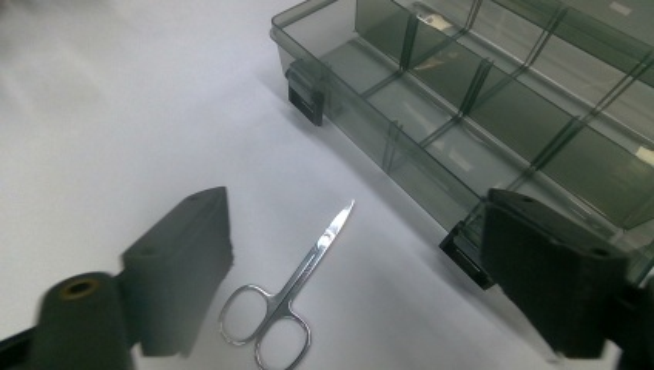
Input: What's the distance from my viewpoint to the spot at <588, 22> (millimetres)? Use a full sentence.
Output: The distance from the camera to the spot at <588, 22> is 178mm.
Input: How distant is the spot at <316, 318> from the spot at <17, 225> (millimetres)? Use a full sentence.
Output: The real-world distance between the spot at <17, 225> and the spot at <316, 318> is approximately 166mm.
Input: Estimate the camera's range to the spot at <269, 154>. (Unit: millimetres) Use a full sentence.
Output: By my estimate, the spot at <269, 154> is 189mm from the camera.
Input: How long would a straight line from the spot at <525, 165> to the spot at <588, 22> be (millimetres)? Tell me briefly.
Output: Straight-line distance, the spot at <525, 165> to the spot at <588, 22>: 84mm.
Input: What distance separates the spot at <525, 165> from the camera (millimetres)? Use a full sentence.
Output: The camera sees the spot at <525, 165> at a depth of 176mm.
